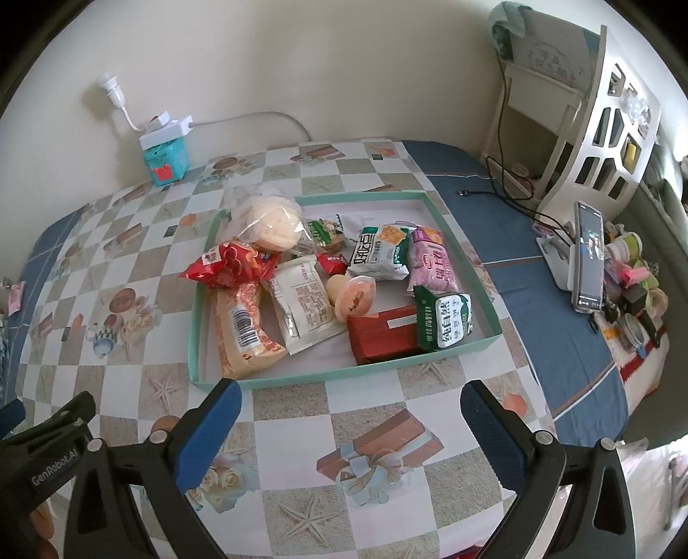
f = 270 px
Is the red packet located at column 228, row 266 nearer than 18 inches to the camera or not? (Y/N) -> Y
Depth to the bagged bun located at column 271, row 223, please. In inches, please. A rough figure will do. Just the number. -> 9
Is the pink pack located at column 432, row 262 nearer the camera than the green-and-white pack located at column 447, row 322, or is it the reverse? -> green-and-white pack
